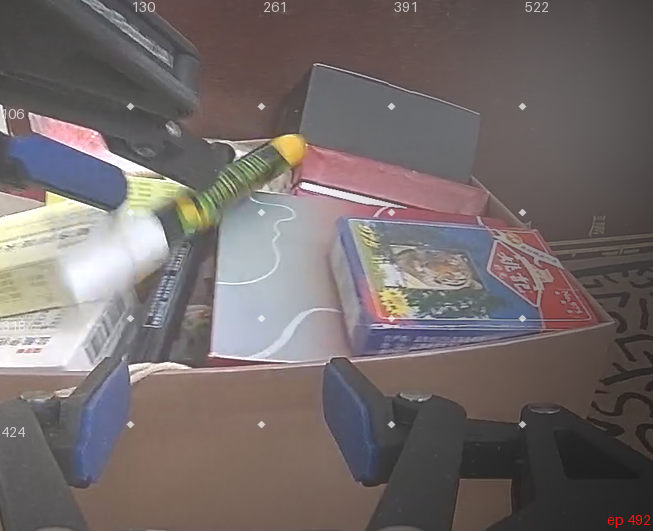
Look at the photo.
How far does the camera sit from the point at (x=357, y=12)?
0.390 m
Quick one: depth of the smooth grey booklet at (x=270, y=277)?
0.211 m
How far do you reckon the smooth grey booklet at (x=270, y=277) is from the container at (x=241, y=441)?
0.059 m
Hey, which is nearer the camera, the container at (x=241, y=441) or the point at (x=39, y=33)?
the point at (x=39, y=33)
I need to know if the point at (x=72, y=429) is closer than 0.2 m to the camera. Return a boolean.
true
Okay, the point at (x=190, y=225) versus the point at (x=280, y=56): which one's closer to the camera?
the point at (x=190, y=225)
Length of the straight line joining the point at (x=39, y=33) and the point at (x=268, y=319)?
0.118 m
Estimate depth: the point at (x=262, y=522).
0.213 m
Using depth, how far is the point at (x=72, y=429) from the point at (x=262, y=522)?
0.147 m
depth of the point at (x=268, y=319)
0.194 m
